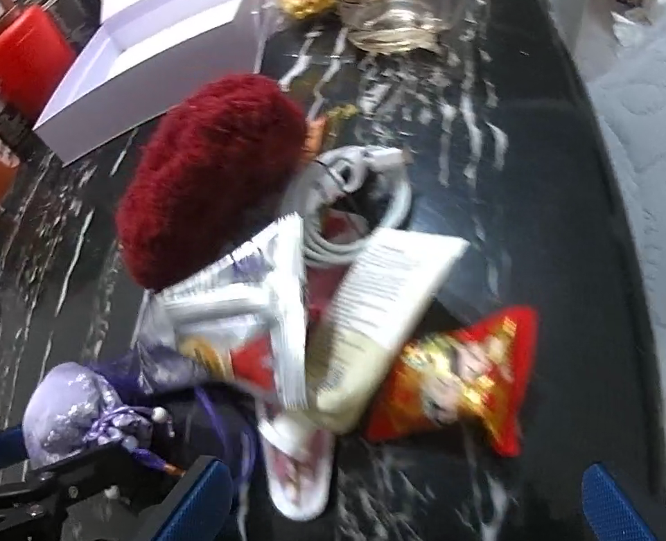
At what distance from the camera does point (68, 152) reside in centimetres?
35.8

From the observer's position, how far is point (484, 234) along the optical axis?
202mm

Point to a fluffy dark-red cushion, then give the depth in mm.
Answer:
[208, 173], 152 mm

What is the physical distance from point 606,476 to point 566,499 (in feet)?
0.24

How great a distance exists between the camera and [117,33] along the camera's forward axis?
1.480ft

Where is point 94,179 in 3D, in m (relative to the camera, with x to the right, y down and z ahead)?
(-0.215, -0.087, 0.335)

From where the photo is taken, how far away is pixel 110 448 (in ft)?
0.52

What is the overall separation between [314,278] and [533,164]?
5.37 inches

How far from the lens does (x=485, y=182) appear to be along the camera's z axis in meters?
0.22

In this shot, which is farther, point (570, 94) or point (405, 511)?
point (570, 94)

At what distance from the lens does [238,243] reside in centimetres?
17.4

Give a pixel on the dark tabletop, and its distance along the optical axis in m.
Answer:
(472, 194), 0.215 m

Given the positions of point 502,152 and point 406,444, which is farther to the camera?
point 502,152

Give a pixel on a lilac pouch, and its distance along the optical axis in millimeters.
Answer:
(70, 409), 169 millimeters

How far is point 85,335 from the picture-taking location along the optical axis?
0.25 meters

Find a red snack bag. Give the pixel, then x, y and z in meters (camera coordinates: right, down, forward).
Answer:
(465, 381), at (0.044, 0.037, 0.134)

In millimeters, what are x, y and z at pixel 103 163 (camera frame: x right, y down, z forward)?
(-211, -102, 342)

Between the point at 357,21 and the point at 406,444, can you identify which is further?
the point at 357,21

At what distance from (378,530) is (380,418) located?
0.05 m

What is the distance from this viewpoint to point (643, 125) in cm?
39.3

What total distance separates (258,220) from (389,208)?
0.251 feet
